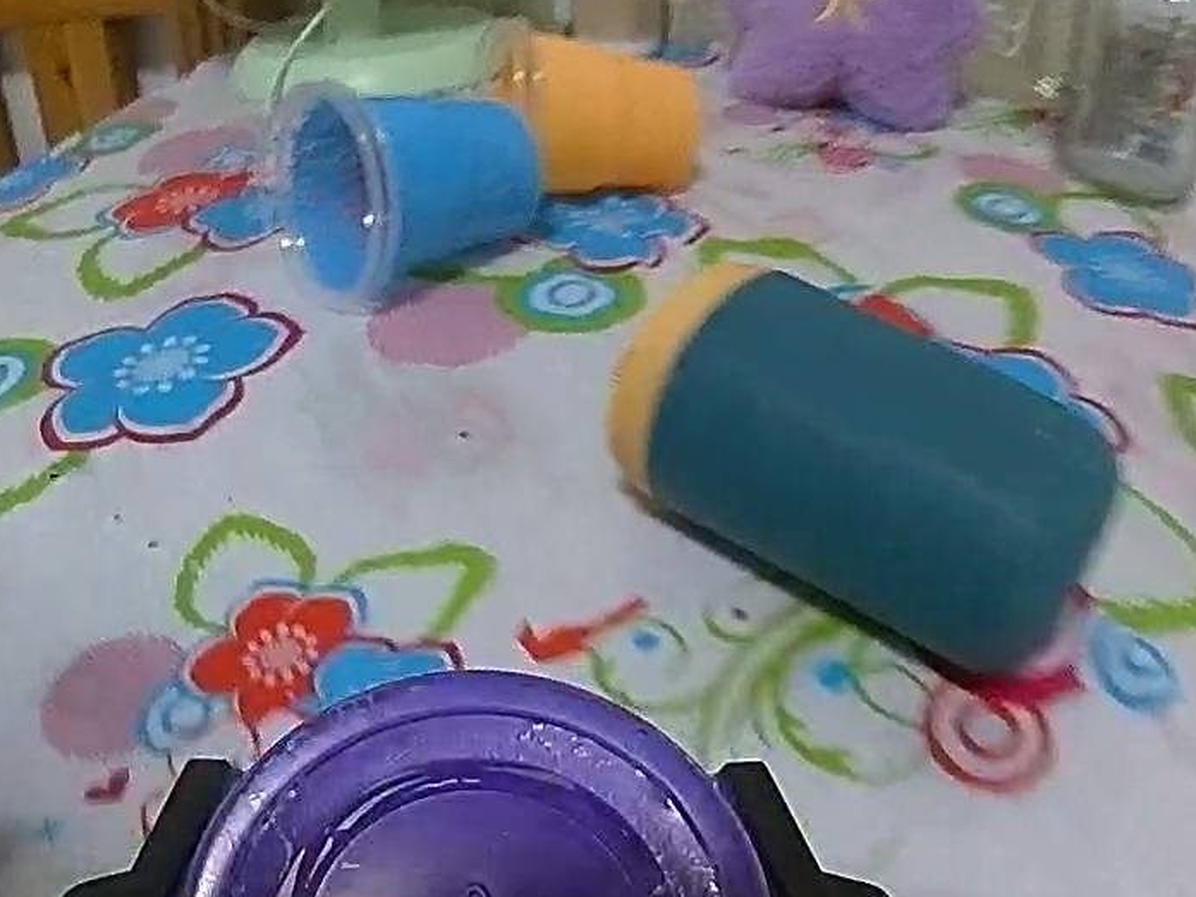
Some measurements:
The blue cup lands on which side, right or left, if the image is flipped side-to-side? right
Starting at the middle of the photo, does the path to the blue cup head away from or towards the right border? away from
